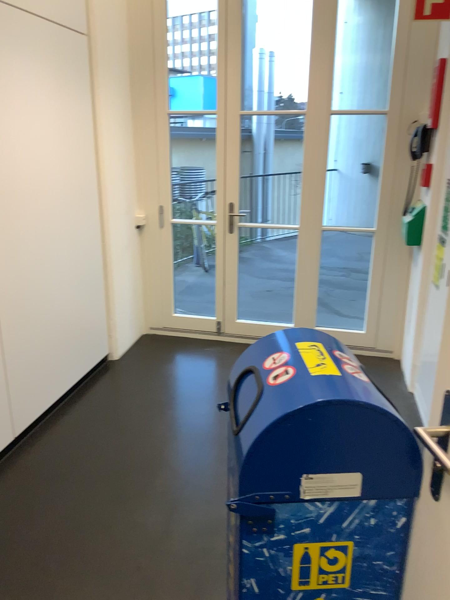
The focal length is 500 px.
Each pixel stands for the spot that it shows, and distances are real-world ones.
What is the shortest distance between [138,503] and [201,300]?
2223 mm

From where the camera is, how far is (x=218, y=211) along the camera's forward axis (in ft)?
12.2

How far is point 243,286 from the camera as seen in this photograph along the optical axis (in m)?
4.60

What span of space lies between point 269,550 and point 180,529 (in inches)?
44.2

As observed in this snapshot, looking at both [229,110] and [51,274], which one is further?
[229,110]

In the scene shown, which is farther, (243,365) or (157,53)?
(157,53)

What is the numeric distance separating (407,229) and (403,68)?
103 cm

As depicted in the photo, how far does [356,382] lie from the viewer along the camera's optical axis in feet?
3.34

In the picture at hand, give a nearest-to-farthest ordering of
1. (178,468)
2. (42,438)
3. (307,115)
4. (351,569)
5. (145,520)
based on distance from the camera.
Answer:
(351,569) < (145,520) < (178,468) < (42,438) < (307,115)

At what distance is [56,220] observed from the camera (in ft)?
9.23

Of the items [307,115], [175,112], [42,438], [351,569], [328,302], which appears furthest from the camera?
[328,302]

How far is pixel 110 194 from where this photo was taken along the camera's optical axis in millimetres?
3387

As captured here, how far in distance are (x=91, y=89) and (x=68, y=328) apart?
150cm

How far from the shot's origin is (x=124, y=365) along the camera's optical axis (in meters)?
3.54

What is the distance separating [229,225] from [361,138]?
1.10 metres

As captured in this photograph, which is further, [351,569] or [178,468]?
[178,468]

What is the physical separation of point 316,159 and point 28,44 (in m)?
1.88

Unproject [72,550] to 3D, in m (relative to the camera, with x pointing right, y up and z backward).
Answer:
(-0.59, -1.01, -1.95)

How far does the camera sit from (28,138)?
2.48 m

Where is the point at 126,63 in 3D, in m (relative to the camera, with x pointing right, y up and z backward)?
(-0.66, 1.55, -3.35)

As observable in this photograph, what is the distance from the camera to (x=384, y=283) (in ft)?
11.8

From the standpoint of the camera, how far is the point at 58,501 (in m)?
2.21

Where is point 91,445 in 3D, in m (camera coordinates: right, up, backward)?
(-0.70, -0.80, -2.61)
